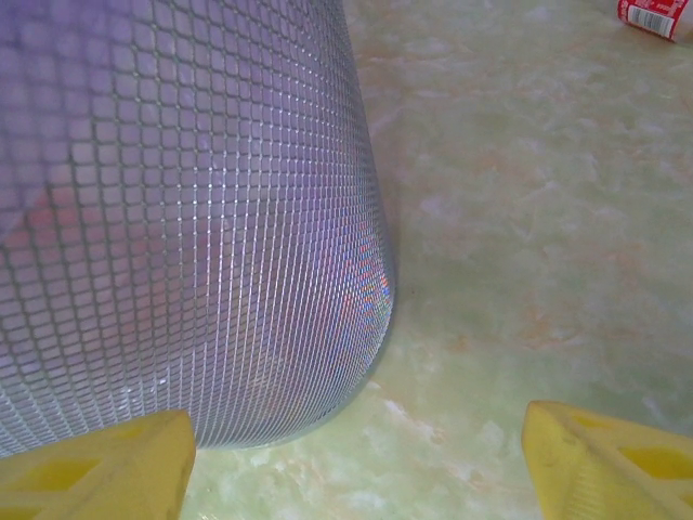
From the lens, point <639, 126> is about 0.31 meters away.
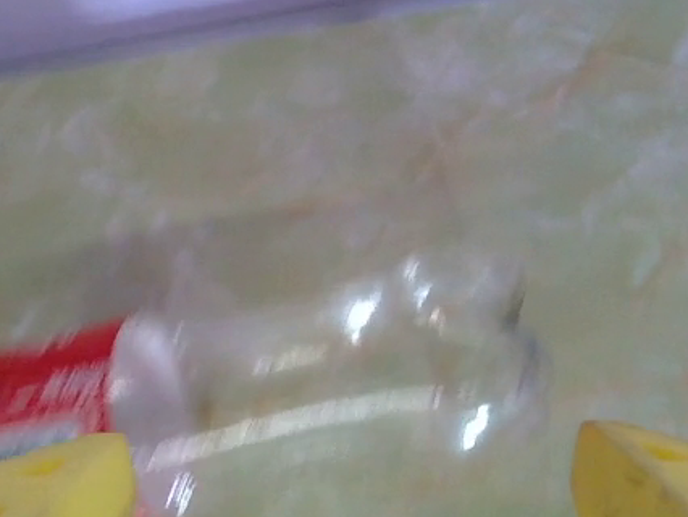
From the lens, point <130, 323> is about 0.19 meters away.
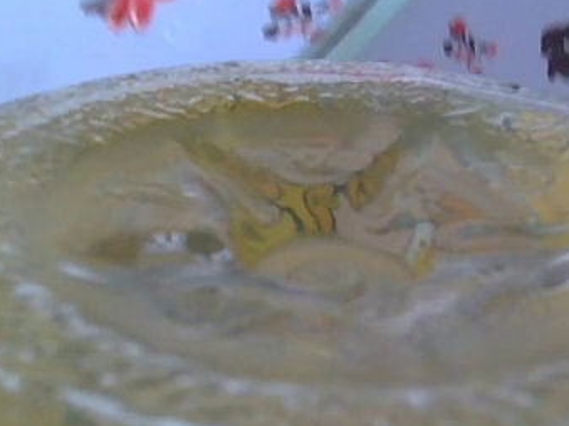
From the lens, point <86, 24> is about 0.56 meters away.
